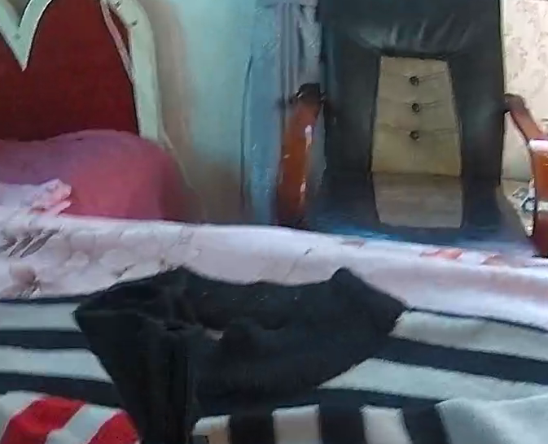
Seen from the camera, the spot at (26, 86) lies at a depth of 163.9 cm.
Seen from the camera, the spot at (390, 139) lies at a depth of 143.6 cm.
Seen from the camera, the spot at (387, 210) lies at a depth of 128.6 cm.
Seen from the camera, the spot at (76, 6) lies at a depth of 153.2 cm.
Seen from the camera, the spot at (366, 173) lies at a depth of 146.1 cm.
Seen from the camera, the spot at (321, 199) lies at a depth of 134.0 cm.
